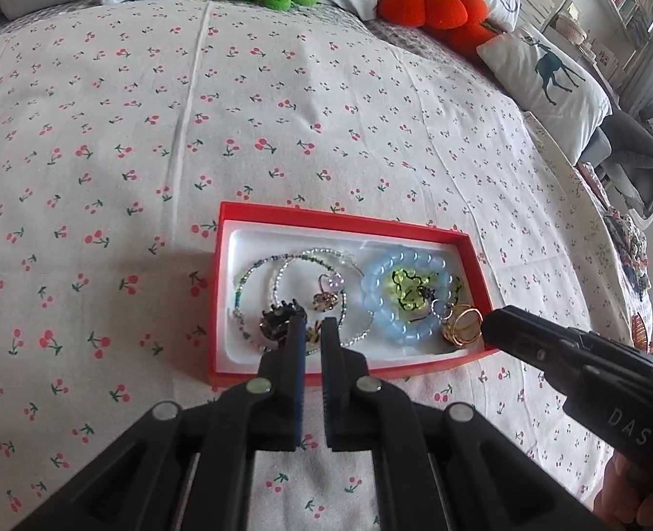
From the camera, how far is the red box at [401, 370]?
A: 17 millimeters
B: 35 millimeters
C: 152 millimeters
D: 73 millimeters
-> C: 152 millimeters
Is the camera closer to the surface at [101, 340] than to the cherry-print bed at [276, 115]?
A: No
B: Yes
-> B: Yes
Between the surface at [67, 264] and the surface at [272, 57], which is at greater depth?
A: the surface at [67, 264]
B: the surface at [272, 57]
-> B: the surface at [272, 57]
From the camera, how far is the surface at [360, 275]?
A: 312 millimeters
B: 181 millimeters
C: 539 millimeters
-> B: 181 millimeters
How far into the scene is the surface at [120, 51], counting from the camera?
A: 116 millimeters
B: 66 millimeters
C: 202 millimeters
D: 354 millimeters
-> C: 202 millimeters
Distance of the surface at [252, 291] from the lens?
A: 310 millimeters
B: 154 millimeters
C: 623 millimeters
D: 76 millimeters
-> B: 154 millimeters
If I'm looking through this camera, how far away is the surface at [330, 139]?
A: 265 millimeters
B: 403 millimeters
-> A: 265 millimeters
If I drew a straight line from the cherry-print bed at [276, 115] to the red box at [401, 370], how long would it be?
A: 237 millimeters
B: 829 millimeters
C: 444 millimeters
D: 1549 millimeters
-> A: 237 millimeters
